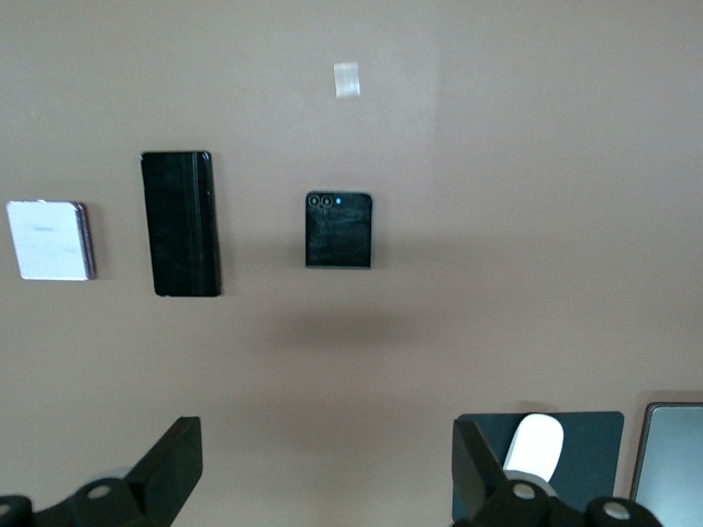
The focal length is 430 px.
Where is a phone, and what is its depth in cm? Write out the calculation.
Location: (179, 189)
Edges: (175, 152), (187, 295)
Size in pixels = √((187 - 175)² + (295 - 152)²) = 144 px
Physical size ≈ 15.4 cm
Depth = focal length · physical size / size in pixels = 430 · 15.4 / 144 = 46.0 cm
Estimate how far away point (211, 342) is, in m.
0.495
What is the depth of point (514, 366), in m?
0.500
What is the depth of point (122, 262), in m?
0.475
